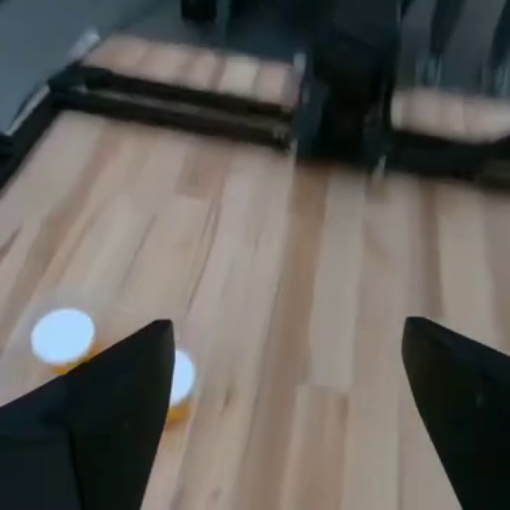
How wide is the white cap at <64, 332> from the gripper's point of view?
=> approx. 4.5cm
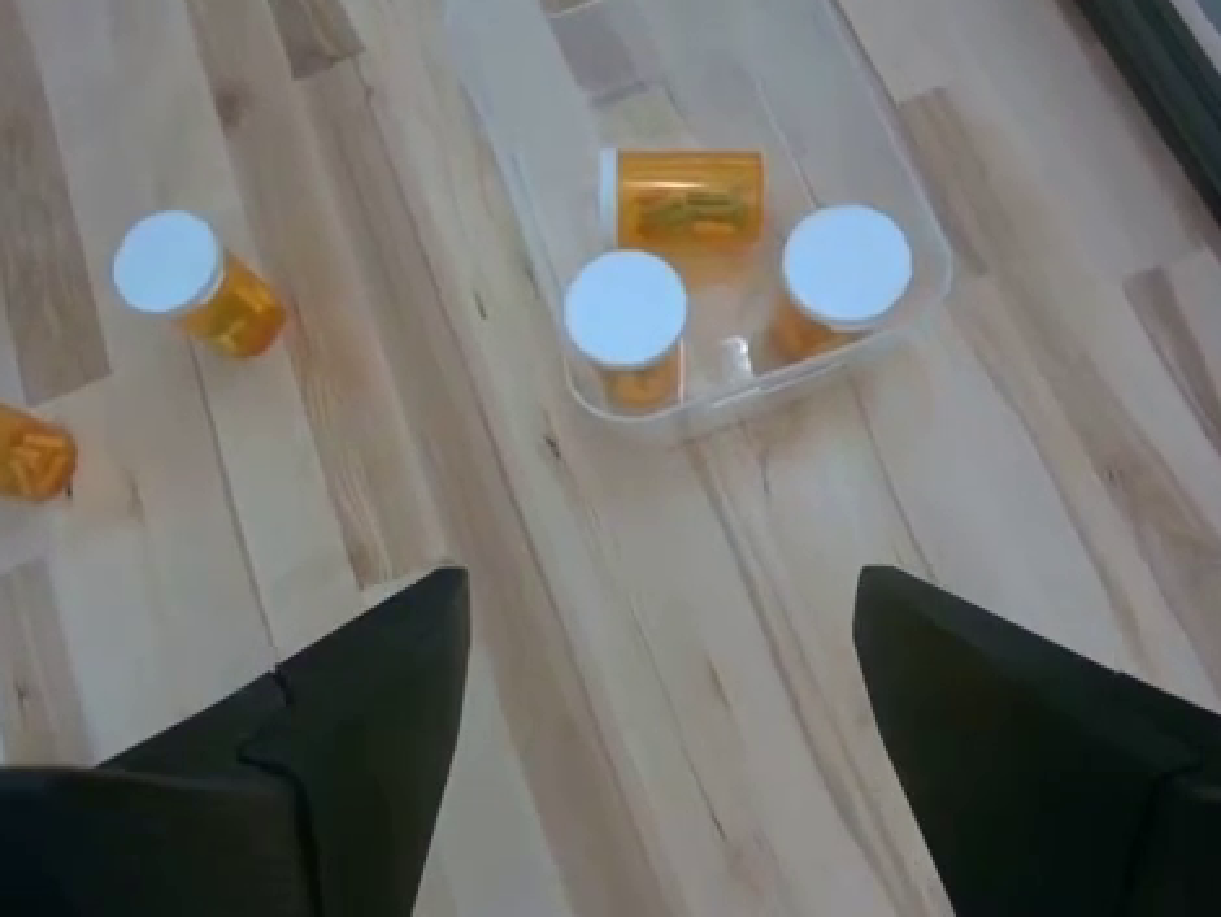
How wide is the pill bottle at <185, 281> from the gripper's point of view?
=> approx. 3.8cm
